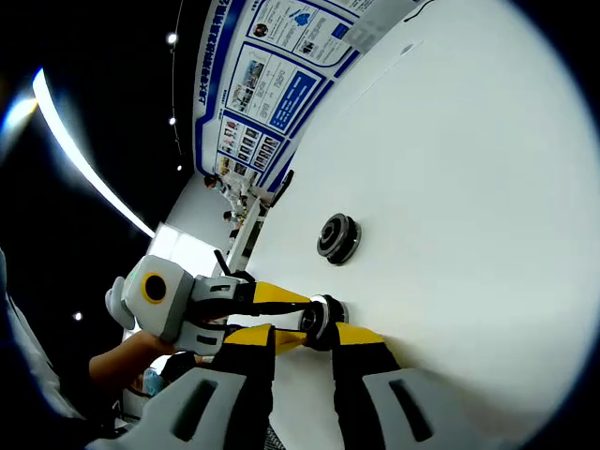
Prompt: I want to know how far the surface at (309, 155) is from the camera. Give it in cm.
Response: Approx. 54.7 cm

Prompt: Quick sanity check: the surface at (235, 69) more than 290 cm out from the camera? True or false?
Response: False

Prompt: Distance of the surface at (404, 132) from the lens in cm?
Response: Approx. 15.9 cm

Prompt: Range to the surface at (425, 302) in cm?
Response: Approx. 8.2 cm

